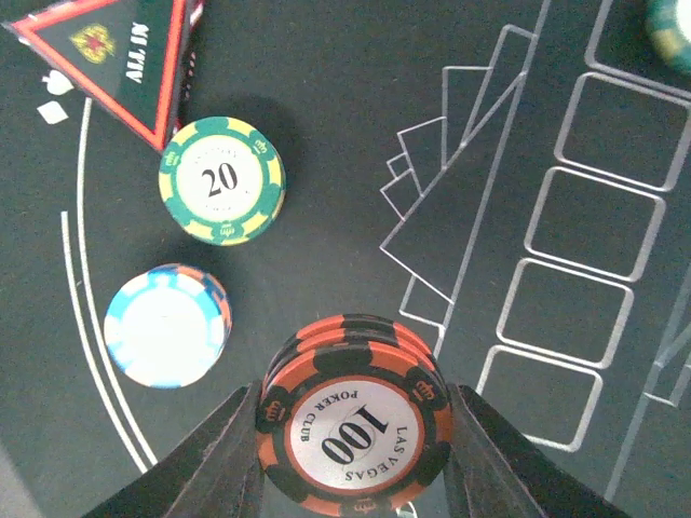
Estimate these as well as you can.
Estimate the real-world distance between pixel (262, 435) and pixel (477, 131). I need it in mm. 126
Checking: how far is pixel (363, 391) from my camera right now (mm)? 81
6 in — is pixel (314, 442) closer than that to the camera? yes
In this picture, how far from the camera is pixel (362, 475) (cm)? 8.5
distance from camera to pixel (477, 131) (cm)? 15.3
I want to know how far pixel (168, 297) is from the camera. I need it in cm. 14.0
